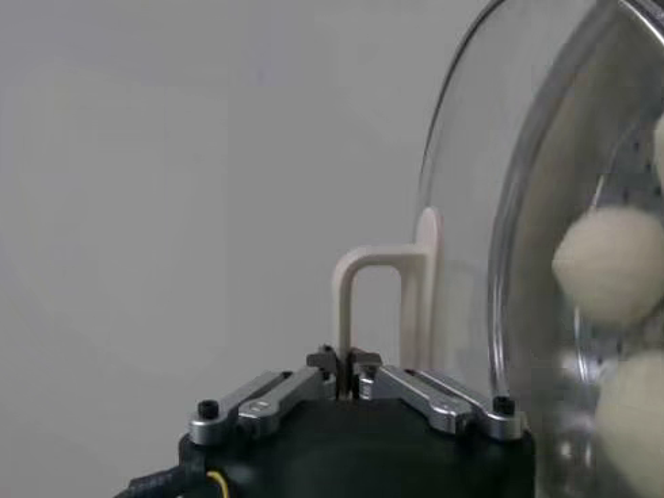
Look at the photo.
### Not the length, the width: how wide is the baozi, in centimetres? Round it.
7 centimetres

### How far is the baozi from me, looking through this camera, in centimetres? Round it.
27 centimetres

